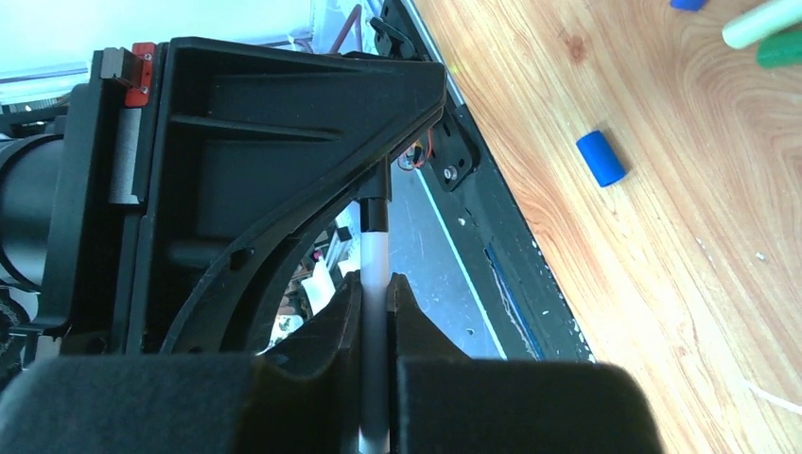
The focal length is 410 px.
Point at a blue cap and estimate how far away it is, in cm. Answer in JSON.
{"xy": [597, 151], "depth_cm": 23.3}
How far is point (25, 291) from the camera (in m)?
0.136
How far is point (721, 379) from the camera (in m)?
0.218
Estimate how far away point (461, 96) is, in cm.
35.8
